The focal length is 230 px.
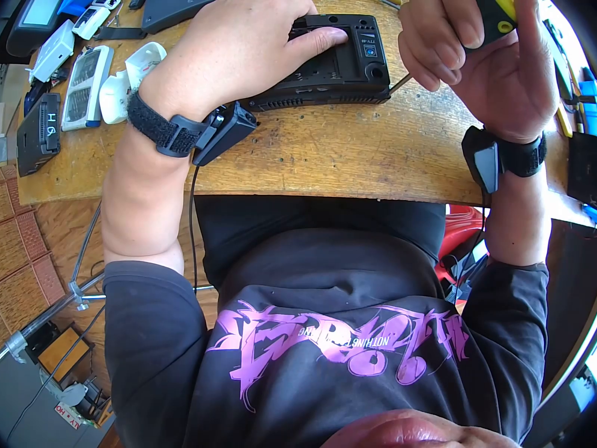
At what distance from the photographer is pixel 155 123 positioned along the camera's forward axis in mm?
124

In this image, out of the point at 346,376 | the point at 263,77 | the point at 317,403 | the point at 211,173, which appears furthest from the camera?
the point at 211,173

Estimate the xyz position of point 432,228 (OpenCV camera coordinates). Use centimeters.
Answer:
(27.7, 0.9, 41.5)

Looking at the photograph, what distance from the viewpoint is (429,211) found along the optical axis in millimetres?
410

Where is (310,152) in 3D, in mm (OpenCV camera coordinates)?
(13, -77, 238)

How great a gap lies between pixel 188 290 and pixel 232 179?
158 millimetres

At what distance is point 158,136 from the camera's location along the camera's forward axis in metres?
0.131

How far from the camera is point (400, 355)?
0.736 feet

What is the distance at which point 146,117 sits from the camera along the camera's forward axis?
122 mm

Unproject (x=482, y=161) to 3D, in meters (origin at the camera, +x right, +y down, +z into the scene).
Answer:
(0.161, -0.054, 0.146)

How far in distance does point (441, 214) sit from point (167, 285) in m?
0.516

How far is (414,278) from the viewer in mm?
322

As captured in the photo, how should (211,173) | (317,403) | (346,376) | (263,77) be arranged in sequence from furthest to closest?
(211,173), (346,376), (317,403), (263,77)

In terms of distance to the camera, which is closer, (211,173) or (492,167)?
(492,167)

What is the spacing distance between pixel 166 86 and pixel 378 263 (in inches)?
12.73

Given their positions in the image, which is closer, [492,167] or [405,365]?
[492,167]

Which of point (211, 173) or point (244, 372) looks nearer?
point (244, 372)

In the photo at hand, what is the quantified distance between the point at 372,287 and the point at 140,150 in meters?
0.306

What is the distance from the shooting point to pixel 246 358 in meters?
0.224

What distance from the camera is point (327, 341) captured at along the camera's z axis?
0.799 ft

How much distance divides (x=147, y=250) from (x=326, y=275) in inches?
9.19

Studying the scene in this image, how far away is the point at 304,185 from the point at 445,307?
271 millimetres

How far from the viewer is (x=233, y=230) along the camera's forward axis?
0.426m
